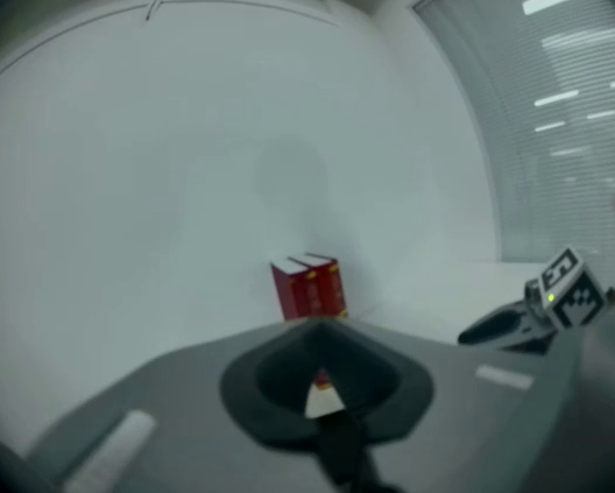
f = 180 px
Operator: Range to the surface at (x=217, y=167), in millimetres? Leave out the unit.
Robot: 385
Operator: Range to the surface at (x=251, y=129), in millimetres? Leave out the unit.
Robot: 409
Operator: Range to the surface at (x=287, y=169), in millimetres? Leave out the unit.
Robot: 457
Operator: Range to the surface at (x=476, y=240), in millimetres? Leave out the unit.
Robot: 660
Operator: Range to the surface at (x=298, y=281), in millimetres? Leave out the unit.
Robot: 305
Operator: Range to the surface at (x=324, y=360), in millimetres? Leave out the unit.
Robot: 101
